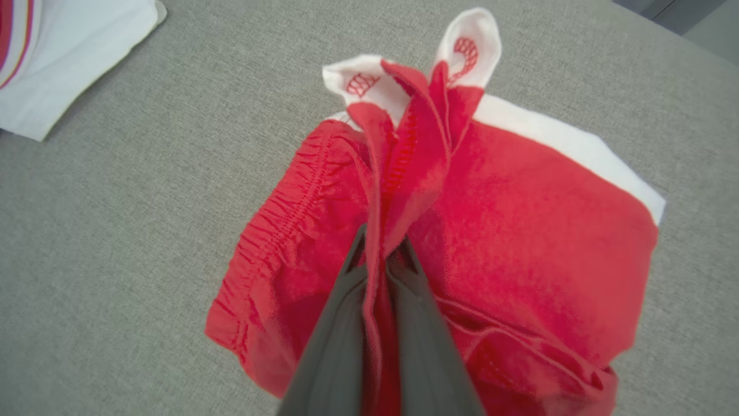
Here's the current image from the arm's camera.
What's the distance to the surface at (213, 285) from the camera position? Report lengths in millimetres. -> The surface at (213, 285) sits about 152 mm away.
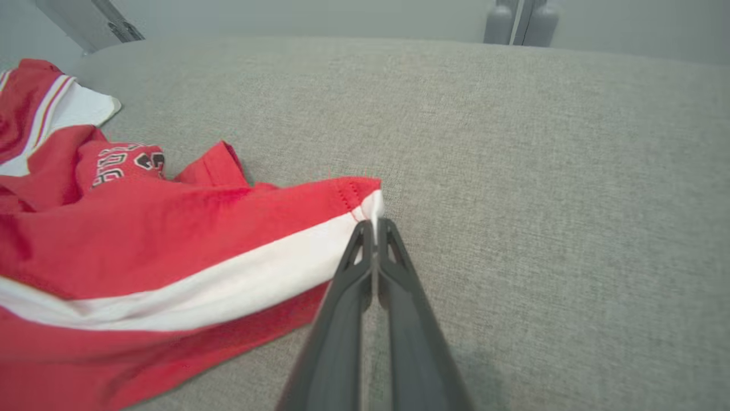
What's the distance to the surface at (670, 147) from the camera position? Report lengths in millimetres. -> The surface at (670, 147) sits about 155 mm away.
